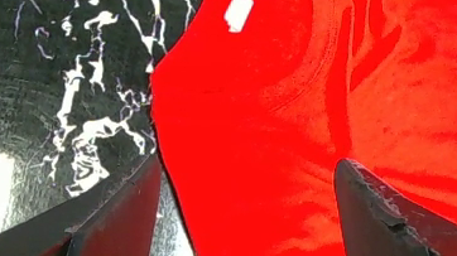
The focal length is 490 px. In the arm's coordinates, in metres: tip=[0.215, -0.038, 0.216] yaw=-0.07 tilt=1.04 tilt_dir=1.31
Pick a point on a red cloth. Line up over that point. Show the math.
Red cloth: at (429, 42)
Going straight down, the gripper lands at: (157, 173)
Error right in the image ≈ 0.228 m
Error up in the image ≈ 0.117 m
Image right, in the arm's axes = (cos(yaw), sin(yaw)) = (cos(-0.07), sin(-0.07)) = (0.998, -0.070)
Image up, in the arm's axes = (-sin(yaw), cos(yaw)) = (0.070, 0.998)
Move = error right × image right + error up × image up = 0.228 × (0.998, -0.070) + 0.117 × (0.070, 0.998) = (0.236, 0.101) m
Target = tip + move = (0.215, -0.038) + (0.236, 0.101) = (0.451, 0.063) m
Length of the move = √(0.236² + 0.101²) = 0.257 m
Lined up already (within 0.02 m)? 0.257 ≥ 0.02, so no
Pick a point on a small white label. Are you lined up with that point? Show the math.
Small white label: at (235, 17)
Going straight down, the gripper lands at: (157, 173)
Error right in the image ≈ 0.053 m
Error up in the image ≈ 0.119 m
Image right, in the arm's axes = (cos(yaw), sin(yaw)) = (cos(-0.07), sin(-0.07)) = (0.998, -0.070)
Image up, in the arm's axes = (-sin(yaw), cos(yaw)) = (0.070, 0.998)
Move = error right × image right + error up × image up = 0.053 × (0.998, -0.070) + 0.119 × (0.070, 0.998) = (0.061, 0.115) m
Target = tip + move = (0.215, -0.038) + (0.061, 0.115) = (0.276, 0.077) m
Length of the move = √(0.061² + 0.115²) = 0.130 m
Lined up (within 0.02 m)? 0.130 ≥ 0.02, so no
